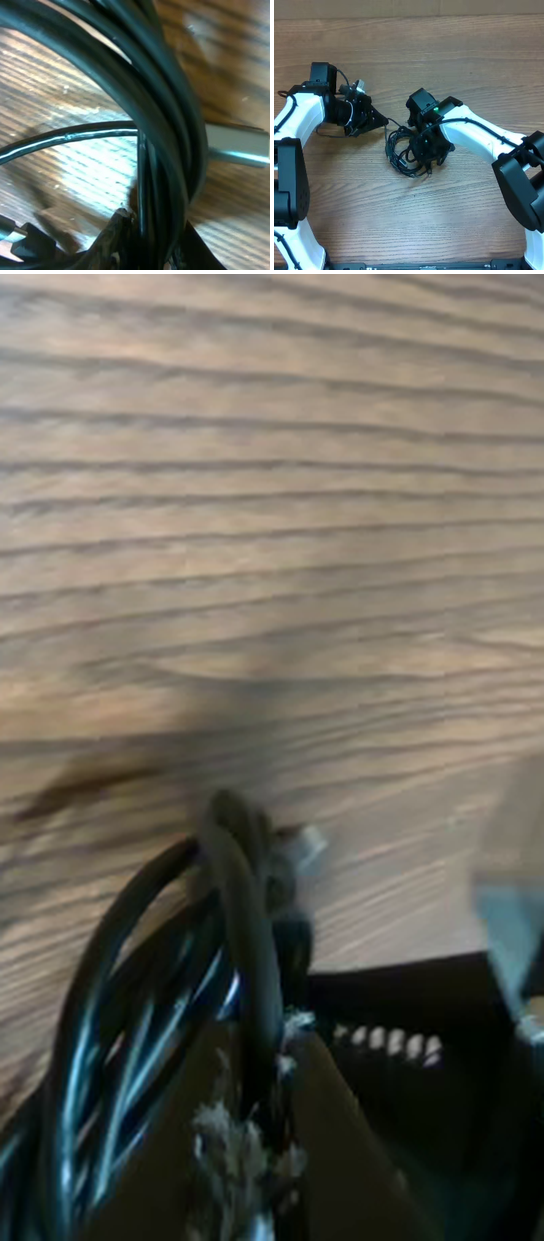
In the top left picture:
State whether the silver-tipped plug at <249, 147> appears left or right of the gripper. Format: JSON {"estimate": "right"}
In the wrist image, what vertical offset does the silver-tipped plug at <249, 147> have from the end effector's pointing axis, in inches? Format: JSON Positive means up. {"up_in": 1.4}
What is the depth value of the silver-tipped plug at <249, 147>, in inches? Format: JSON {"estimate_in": 3.0}
